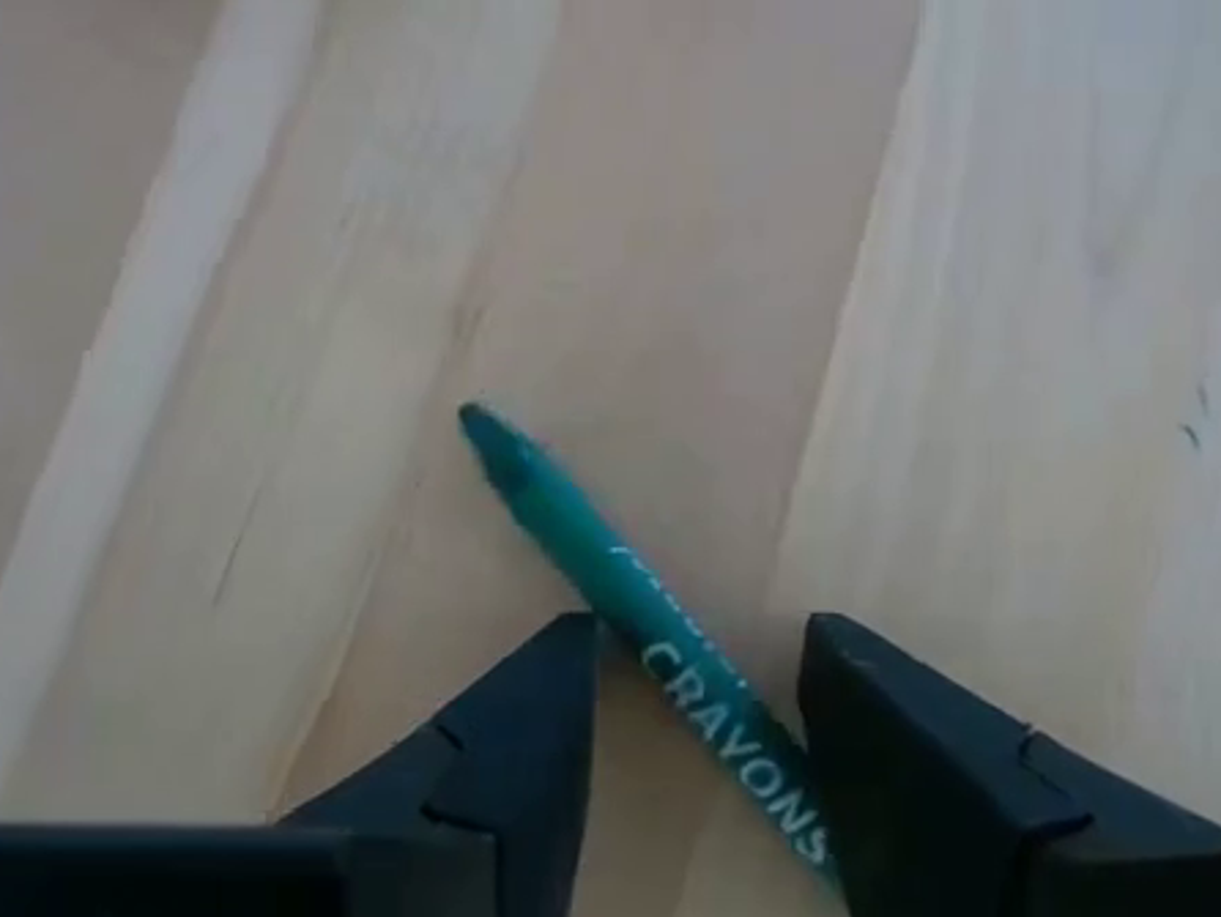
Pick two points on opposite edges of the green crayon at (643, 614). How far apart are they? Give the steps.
Physical size: about 6.1 cm
Opposite edges: (467, 406), (826, 831)
Size in the image = sqrt((826 - 467)^2 + (831 - 406)^2) = 556 px
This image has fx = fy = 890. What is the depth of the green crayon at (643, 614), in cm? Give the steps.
Distance = focal length * physical size / size in the image = 890 * 6.1 / 556 = 9.8 cm
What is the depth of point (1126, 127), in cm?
10.3
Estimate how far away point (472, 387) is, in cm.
10.0
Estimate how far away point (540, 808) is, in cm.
6.9
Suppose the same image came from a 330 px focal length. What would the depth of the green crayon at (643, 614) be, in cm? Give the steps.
Distance = focal length * physical size / size in the image = 330 * 6.1 / 556 = 3.6 cm
